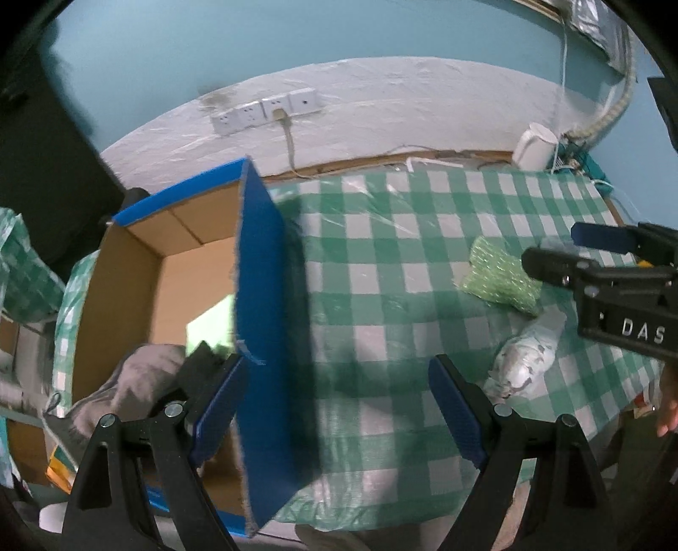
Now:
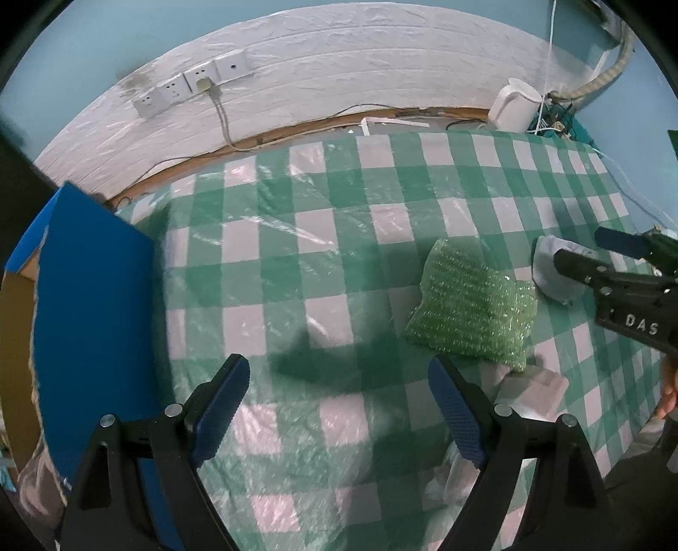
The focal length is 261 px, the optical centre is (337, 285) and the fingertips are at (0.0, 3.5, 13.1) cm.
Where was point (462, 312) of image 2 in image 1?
[495, 277]
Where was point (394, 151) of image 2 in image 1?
[450, 182]
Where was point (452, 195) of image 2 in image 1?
[485, 211]
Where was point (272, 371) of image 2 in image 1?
[383, 304]
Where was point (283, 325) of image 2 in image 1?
[389, 277]
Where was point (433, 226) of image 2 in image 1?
[475, 229]
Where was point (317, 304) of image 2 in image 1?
[409, 267]
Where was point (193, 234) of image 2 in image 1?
[323, 218]
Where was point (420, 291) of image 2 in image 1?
[469, 264]
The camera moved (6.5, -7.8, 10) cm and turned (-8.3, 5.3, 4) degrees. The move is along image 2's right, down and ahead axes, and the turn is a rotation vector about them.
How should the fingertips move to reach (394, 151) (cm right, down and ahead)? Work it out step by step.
In image 1: (450, 182)
Lens distortion: too large to triangulate
Depth ≈ 20.1 cm
Right of the camera ≈ 5.0 cm
Down from the camera ≈ -11.6 cm
From the fingertips = (right, down, depth) - fingertips = (5.0, -11.6, 20.1) - (0.0, 3.5, 13.1) = (5.0, -15.1, 7.0) cm
Would the fingertips close on that exact spot? no
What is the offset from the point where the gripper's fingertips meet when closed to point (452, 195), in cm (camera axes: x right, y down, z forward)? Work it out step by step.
In image 1: (485, 211)
Lens distortion: too large to triangulate
Depth ≈ 20.0 cm
Right of the camera ≈ 9.9 cm
Down from the camera ≈ -7.8 cm
From the fingertips = (right, down, depth) - fingertips = (9.9, -7.8, 20.0) - (0.0, 3.5, 13.1) = (9.9, -11.3, 6.9) cm
Would the fingertips close on that exact spot? no
